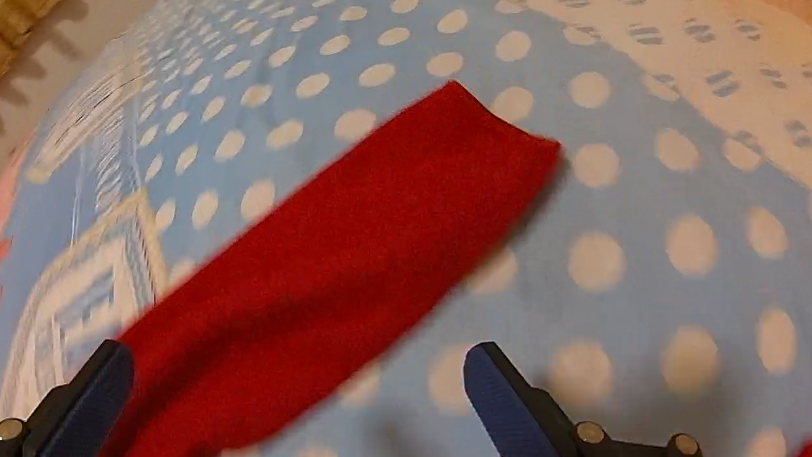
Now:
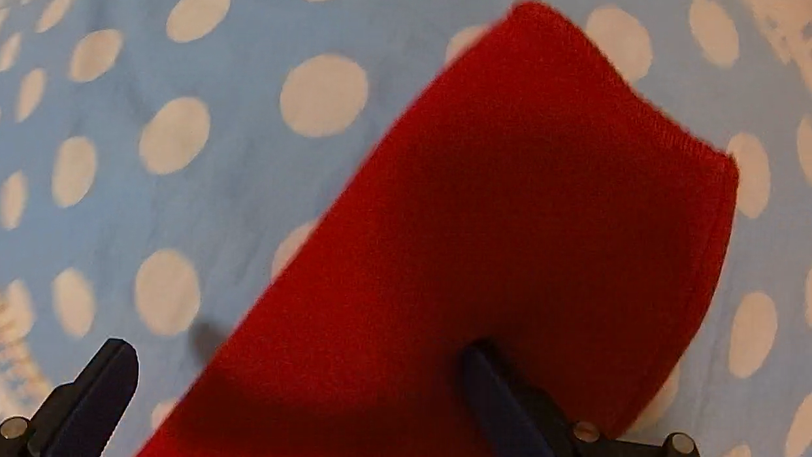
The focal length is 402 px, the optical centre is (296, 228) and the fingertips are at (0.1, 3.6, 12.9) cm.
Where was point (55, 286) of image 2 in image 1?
[196, 200]
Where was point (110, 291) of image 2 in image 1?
[227, 201]
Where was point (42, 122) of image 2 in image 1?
[217, 122]
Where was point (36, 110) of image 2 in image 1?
[215, 116]
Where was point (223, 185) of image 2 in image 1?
[299, 155]
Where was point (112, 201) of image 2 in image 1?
[245, 160]
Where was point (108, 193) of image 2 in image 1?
[245, 156]
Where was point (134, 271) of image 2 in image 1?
[244, 191]
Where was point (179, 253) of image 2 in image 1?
[270, 182]
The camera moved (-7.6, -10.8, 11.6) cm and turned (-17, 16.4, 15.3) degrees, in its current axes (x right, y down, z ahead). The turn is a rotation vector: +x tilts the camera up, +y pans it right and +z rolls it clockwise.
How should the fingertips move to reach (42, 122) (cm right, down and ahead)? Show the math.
Match in image 1: (217, 122)
Lens distortion: too large to triangulate
Depth by eye ≈ 17.6 cm
Right of the camera ≈ -13.5 cm
Down from the camera ≈ -5.6 cm
From the fingertips = (right, down, depth) − fingertips = (-13.5, -5.6, 17.6) − (0.1, 3.6, 12.9) = (-13.6, -9.2, 4.7) cm
Between the fingers? no
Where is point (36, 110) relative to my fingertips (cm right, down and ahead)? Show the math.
Match in image 1: (215, 116)
Lens distortion: too large to triangulate
Depth by eye ≈ 17.9 cm
Right of the camera ≈ -14.2 cm
Down from the camera ≈ -6.4 cm
From the fingertips = (right, down, depth) − fingertips = (-14.2, -6.4, 17.9) − (0.1, 3.6, 12.9) = (-14.3, -10.0, 5.0) cm
Between the fingers? no
